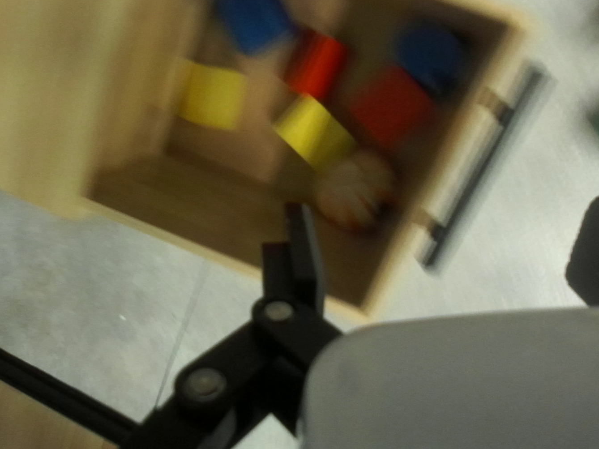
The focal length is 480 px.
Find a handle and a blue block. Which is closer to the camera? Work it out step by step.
Handle: pixel (509, 115), depth ≈ 26.8 cm
Blue block: pixel (249, 6), depth ≈ 32.4 cm
Comparison: 26.8 < 32.4
Closer: handle
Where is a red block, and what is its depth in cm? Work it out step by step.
Location: (392, 107)
Edge pixels: (366, 130), (419, 85)
Span in pixels = sqrt((419 - 366)^2 + (130 - 85)^2) = 70 px
Actual span ≈ 4.3 cm
Distance = focal length * actual span / span in pixels = 480 * 4.3 / 70 = 29.5 cm
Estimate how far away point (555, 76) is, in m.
0.33
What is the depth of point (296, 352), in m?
0.10
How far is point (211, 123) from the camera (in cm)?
35.8
